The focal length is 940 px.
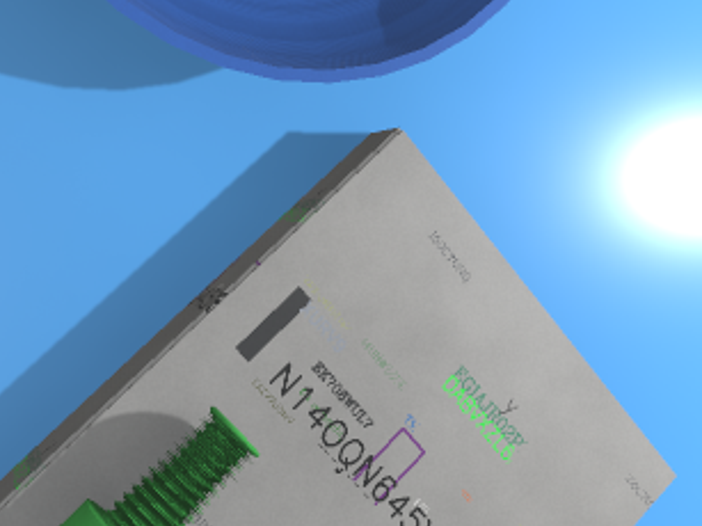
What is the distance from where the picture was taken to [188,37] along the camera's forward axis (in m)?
0.205

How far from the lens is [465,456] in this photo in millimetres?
248

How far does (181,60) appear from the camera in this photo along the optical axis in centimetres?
23.5

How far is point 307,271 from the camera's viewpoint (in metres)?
0.229

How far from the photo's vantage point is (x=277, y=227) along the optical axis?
0.239 m

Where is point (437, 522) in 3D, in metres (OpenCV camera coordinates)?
(0.022, 0.066, 0.246)

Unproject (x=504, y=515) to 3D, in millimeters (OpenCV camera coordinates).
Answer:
(40, 66, 253)

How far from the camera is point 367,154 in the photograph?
0.237 meters

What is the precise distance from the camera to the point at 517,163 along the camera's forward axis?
0.271m

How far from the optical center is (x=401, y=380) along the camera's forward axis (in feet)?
0.788
